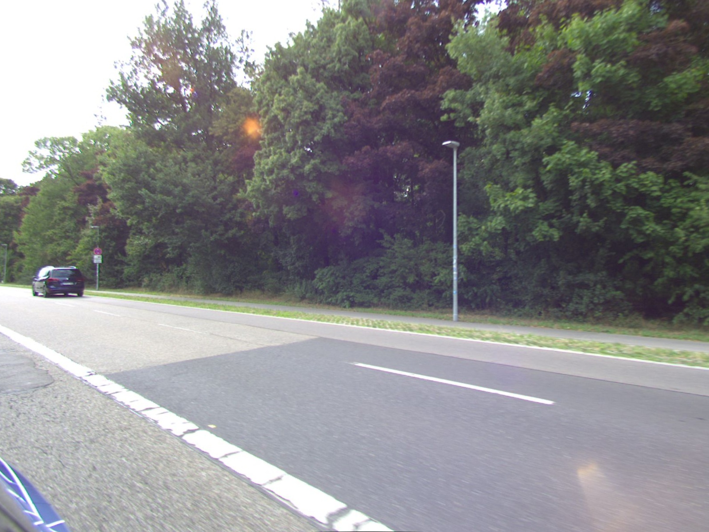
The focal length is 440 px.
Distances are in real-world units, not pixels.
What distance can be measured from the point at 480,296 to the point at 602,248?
14.5 ft

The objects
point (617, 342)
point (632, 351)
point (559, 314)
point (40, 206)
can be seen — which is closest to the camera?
point (632, 351)

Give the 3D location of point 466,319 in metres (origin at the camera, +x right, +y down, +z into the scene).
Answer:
(3.59, 1.65, 13.96)

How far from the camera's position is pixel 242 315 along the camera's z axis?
14.6 metres

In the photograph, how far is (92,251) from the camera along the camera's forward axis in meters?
44.0

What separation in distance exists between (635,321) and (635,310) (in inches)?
26.2

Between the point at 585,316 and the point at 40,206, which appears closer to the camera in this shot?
the point at 585,316

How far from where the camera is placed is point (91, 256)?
127 ft

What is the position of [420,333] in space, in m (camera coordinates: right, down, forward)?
(1.50, 1.48, 9.98)

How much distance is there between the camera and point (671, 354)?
23.4 ft

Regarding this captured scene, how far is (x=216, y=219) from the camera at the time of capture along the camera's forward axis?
85.6ft

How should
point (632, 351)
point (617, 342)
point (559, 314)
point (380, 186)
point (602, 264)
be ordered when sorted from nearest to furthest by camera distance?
1. point (632, 351)
2. point (617, 342)
3. point (602, 264)
4. point (559, 314)
5. point (380, 186)

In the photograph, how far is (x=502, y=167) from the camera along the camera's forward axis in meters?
13.0

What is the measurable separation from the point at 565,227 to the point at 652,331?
3285 millimetres

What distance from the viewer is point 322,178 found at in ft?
61.8

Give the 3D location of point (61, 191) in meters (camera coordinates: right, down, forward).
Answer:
(-33.87, -8.37, 52.45)

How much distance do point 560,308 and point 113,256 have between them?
1514 inches

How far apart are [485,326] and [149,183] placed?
22778 mm

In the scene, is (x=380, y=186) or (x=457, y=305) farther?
(x=380, y=186)

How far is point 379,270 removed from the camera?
19.0 m

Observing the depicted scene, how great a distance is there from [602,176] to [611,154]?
0.65 metres

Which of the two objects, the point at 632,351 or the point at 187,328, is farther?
the point at 187,328

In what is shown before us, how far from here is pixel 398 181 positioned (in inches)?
933
